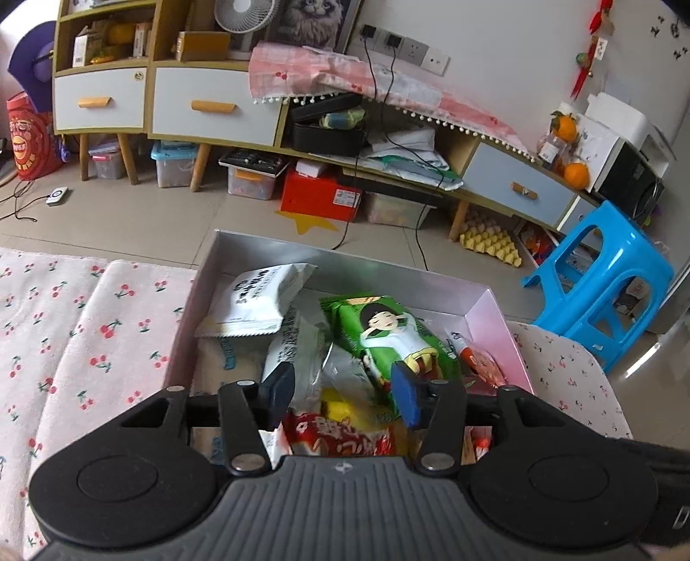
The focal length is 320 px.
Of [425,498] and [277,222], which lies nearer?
[425,498]

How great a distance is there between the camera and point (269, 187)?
88.5 centimetres

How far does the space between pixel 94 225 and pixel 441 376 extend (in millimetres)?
918

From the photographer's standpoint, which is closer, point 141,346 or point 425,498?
point 425,498

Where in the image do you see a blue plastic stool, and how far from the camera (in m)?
(600,280), 0.648 m

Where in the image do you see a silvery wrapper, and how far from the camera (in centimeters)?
[345, 373], 18.4 centimeters

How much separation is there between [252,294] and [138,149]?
96.9 centimetres

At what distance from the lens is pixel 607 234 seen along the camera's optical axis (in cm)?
66.2

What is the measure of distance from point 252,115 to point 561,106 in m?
1.092

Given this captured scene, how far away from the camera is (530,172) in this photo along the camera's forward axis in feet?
2.725

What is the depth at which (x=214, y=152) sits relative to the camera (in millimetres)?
833

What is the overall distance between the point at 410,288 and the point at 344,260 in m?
0.068

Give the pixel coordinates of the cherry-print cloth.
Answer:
(86, 345)

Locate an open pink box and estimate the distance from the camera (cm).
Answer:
(496, 319), 26.4 cm

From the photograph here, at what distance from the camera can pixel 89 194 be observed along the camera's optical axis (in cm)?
73.8

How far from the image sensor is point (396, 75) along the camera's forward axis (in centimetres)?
70.2

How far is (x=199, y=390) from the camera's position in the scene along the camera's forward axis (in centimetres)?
15.8

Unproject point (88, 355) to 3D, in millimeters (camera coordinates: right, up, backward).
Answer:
(-174, -43, -167)

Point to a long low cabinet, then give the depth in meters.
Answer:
[207, 108], 0.660 meters

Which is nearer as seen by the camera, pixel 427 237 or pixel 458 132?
pixel 458 132

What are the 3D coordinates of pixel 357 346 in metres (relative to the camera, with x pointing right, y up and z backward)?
(0.010, -0.033, -0.202)

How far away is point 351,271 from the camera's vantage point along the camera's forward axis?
0.844 ft
